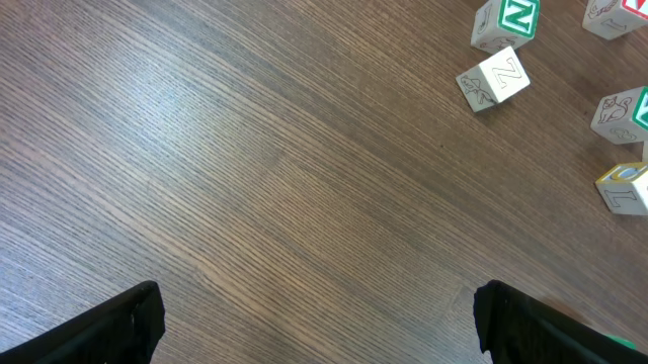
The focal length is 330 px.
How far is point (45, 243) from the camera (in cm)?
19.8
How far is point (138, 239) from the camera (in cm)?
20.7
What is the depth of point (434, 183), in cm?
24.6
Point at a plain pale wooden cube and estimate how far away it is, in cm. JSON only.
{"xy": [496, 79], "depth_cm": 22.5}
